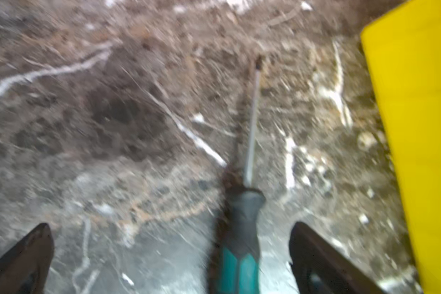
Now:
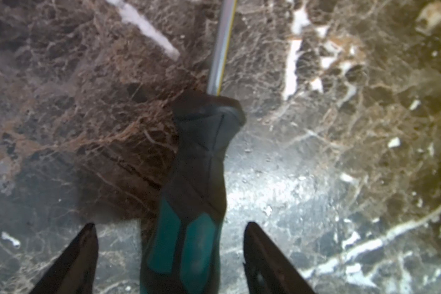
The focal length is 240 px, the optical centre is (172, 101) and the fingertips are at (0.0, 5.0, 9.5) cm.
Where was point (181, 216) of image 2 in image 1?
[237, 256]
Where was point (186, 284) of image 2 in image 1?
out of view
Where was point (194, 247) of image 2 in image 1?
[246, 275]
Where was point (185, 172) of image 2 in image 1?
[236, 231]
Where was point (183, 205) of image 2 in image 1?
[237, 250]
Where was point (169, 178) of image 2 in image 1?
[225, 237]
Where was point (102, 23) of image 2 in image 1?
[185, 147]
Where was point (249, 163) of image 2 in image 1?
[271, 231]
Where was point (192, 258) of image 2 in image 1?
[245, 282]
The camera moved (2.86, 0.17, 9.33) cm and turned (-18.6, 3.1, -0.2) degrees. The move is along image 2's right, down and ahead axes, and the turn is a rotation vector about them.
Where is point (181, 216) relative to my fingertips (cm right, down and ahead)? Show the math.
Same point in image 1: (237, 256)
Lens distortion: small, but non-square pixels can throw off triangulation
Depth by eye ≈ 8.4 cm
Right of the camera ≈ 0.3 cm
Down from the camera ≈ 3.8 cm
From the fingertips = (right, down, depth) − fingertips = (0.3, 3.8, 8.4) − (0.0, 5.0, 9.5) = (0.3, -1.2, -1.1) cm
Between the fingers? maybe
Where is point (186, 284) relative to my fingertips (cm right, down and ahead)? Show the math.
Same point in image 1: out of view, so can't triangulate
Depth by eye ≈ 8.3 cm
Right of the camera ≈ 0.5 cm
Down from the camera ≈ 5.9 cm
From the fingertips = (right, down, depth) − fingertips = (0.5, 5.9, 8.3) − (0.0, 5.0, 9.5) = (0.5, 0.9, -1.2) cm
Between the fingers? yes
